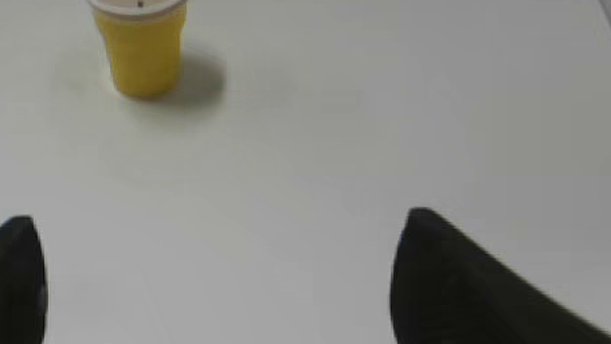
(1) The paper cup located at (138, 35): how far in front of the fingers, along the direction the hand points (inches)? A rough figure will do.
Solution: Something like 12 inches.
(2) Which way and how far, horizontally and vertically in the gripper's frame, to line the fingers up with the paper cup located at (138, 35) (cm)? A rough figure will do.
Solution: It's 5 centimeters left and 4 centimeters down in the gripper's frame.
